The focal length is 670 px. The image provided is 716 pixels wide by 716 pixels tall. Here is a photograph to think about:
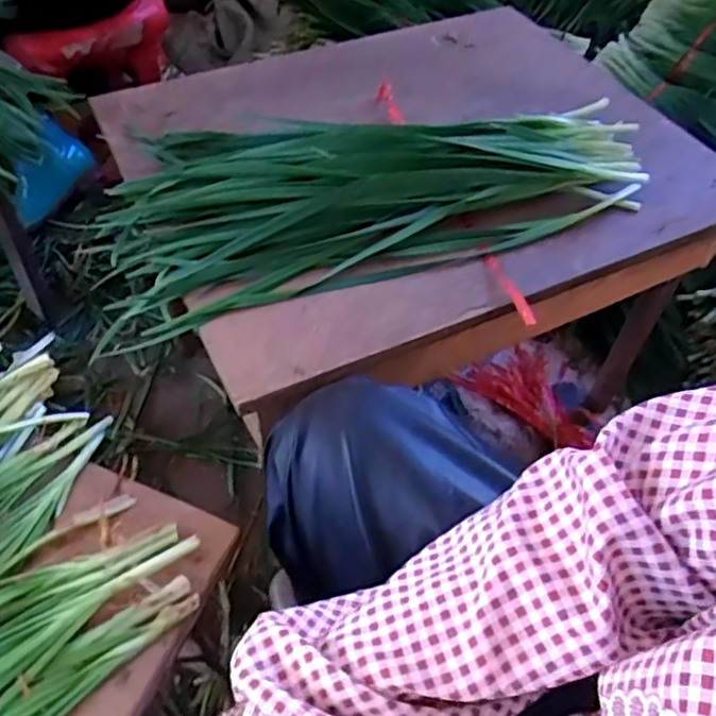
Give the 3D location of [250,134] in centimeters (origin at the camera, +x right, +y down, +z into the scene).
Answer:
(-10.8, -22.5, 67.4)

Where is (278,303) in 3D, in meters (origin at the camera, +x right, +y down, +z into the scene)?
(-0.067, -0.046, 0.570)

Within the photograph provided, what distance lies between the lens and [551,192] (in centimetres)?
64.8

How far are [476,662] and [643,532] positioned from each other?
0.095 m

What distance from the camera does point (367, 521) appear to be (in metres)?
0.432

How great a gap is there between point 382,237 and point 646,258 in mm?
259

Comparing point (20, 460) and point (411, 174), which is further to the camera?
point (411, 174)

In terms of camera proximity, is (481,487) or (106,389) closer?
(481,487)

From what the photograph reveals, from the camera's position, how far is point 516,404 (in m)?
0.977

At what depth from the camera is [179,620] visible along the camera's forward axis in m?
0.439

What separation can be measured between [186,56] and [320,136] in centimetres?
107.2

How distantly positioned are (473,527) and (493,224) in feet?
1.173

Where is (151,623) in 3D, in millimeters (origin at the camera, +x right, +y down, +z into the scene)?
(-135, 173, 437)

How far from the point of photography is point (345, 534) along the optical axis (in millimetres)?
448

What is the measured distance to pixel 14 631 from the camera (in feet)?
1.355

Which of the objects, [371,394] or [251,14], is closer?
[371,394]

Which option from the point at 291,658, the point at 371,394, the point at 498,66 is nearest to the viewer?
the point at 291,658

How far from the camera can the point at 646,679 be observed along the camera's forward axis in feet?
0.850

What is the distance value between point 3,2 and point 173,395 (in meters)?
0.549

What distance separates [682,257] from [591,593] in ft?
1.645

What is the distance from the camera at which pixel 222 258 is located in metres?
0.583

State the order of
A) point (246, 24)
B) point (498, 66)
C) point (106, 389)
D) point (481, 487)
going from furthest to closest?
point (246, 24) > point (106, 389) > point (498, 66) > point (481, 487)

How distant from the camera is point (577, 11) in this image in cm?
142.0
